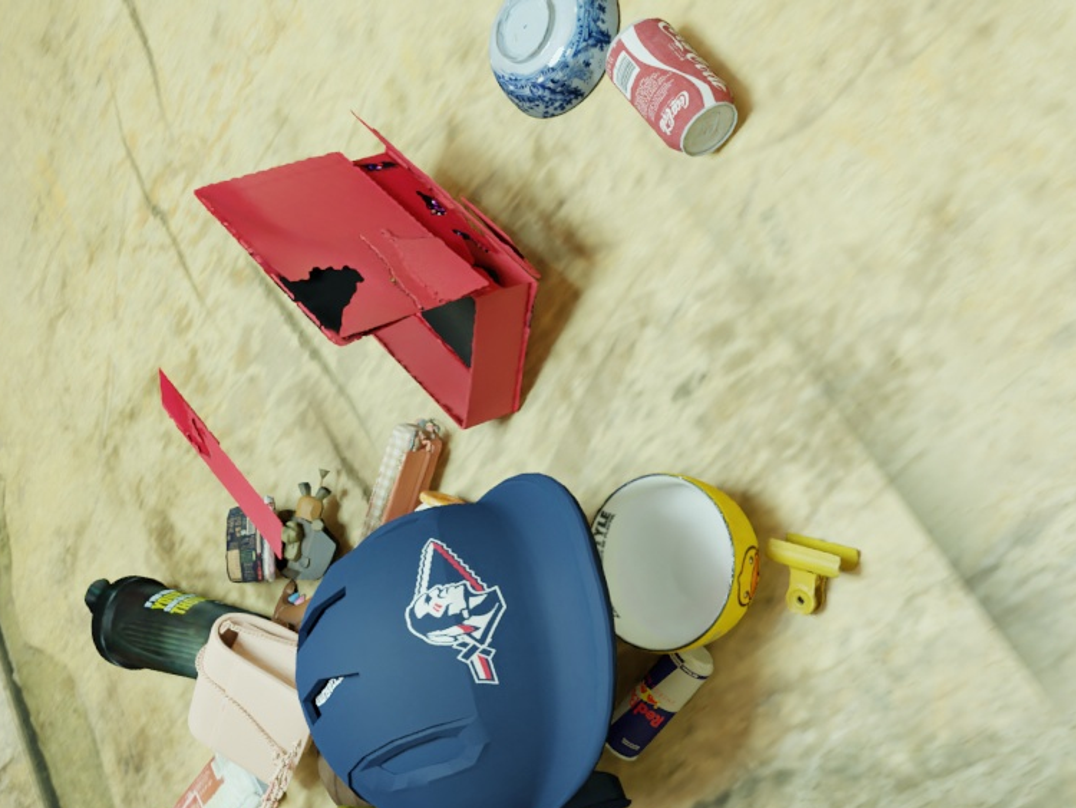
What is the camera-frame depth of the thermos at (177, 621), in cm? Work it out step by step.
Opposite edges: (85, 594), (250, 611)
Real size parallel to the image plane ~ 16.1 cm
Size in pixels = sqrt((250 - 85)**2 + (611 - 594)**2) = 166 px
Focal length ~ 1320 px
Depth = focal length * real size / size in pixels = 1320 * 16.1 / 166 = 128.0 cm
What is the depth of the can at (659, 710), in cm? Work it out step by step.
Opposite edges: (703, 647), (609, 750)
Real size parallel to the image plane ~ 9.6 cm
Size in pixels = sqrt((703 - 609)**2 + (750 - 647)**2) = 139 px
Depth = focal length * real size / size in pixels = 1320 * 9.6 / 139 = 91.2 cm
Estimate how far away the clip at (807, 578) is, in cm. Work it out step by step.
Opposite edges: (766, 555), (860, 555)
Real size parallel to the image plane ~ 5.9 cm
Size in pixels = 860 - 766 = 94 px
Depth = focal length * real size / size in pixels = 1320 * 5.9 / 94 = 82.9 cm
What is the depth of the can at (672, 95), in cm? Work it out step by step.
Opposite edges: (618, 33), (721, 147)
Real size parallel to the image plane ~ 10.5 cm
Size in pixels = sqrt((721 - 618)**2 + (147 - 33)**2) = 154 px
Depth = focal length * real size / size in pixels = 1320 * 10.5 / 154 = 90.0 cm
